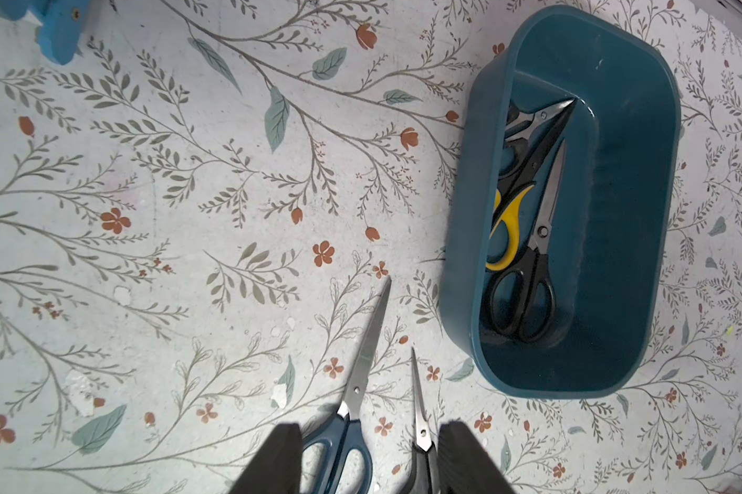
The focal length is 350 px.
Q: Planning a pinch grasp on the dark teal storage box: how wide is it (m)? Leave out the unit.
A: 0.165
Q: Measure how far the blue scissors at (338, 433) and the dark teal storage box at (569, 55) are from each other. I need it in m. Leave out the unit.
A: 0.312
Q: What is the longest dimension of the dark teal storage box (m)? Leave out the unit.
A: 0.245
